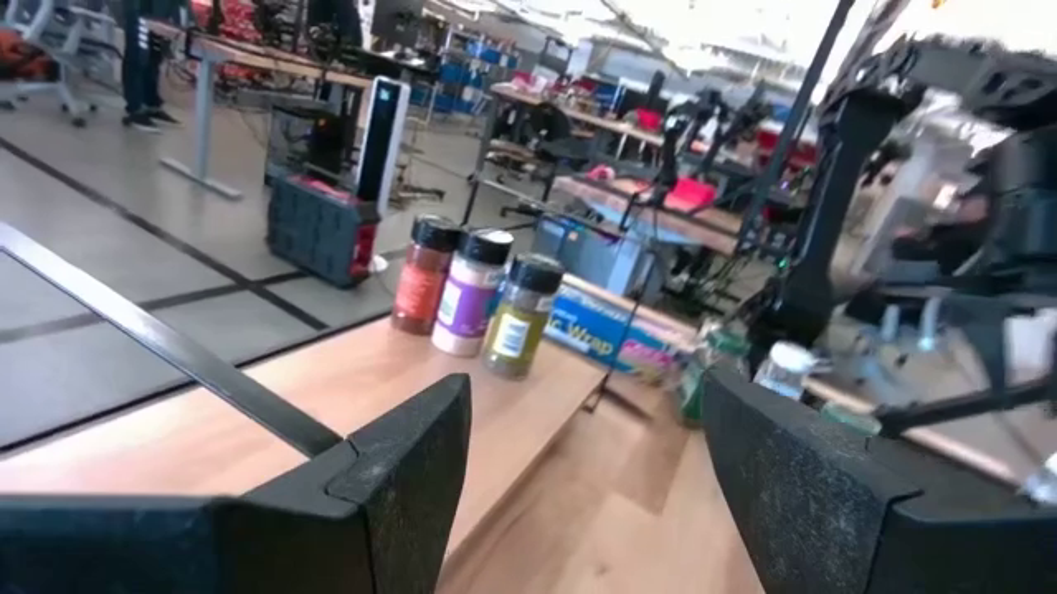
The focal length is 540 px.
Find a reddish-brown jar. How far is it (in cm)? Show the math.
Location: (435, 231)
Edges: (411, 333), (440, 216)
Size in pixels = √((440 - 411)² + (333 - 216)²) = 121 px
Actual size ≈ 10.9 cm
Distance = focal length × actual size / size in pixels = 540 × 10.9 / 121 = 48.6 cm
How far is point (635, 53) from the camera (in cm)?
416.1
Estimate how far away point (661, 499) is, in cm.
45.2
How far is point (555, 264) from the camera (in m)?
0.461
